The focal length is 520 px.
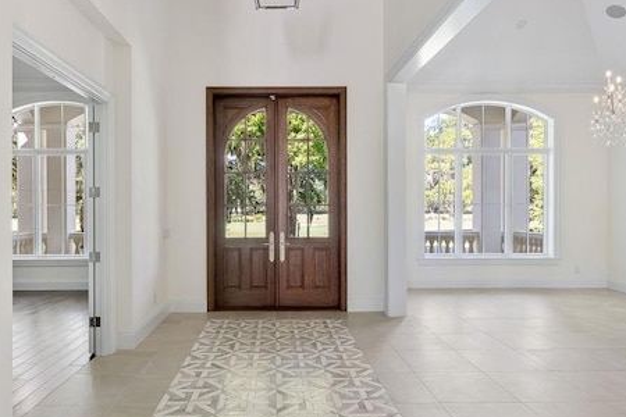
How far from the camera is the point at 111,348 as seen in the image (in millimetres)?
4644

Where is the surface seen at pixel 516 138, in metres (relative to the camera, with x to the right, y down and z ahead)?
(3.44, -1.19, 9.14)

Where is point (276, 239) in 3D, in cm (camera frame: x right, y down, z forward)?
(-48, 40, 668)

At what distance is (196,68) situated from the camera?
257 inches

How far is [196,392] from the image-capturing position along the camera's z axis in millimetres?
3634

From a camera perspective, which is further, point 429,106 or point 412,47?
point 429,106

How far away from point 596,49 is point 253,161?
5.49 meters

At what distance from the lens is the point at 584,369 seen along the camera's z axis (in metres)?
4.37

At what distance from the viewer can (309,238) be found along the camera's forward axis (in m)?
6.71

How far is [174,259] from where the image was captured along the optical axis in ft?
21.1

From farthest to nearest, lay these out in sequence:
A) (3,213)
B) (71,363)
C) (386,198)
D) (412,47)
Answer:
(386,198)
(412,47)
(71,363)
(3,213)

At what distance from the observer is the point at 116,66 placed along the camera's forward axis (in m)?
4.83

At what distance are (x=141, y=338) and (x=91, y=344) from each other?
54 centimetres

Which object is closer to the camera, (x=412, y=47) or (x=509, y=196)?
(x=412, y=47)

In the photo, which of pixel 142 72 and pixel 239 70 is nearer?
pixel 142 72

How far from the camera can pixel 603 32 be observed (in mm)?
7747

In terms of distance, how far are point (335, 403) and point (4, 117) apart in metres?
2.61

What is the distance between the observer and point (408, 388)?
3.81 metres

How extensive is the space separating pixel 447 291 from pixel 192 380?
5.49 meters

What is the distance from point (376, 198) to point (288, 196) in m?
1.10

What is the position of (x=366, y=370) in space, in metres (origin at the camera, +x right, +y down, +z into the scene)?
(0.43, 1.30, 4.20)

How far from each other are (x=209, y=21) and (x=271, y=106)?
1308 millimetres

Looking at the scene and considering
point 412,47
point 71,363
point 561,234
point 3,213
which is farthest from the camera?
point 561,234
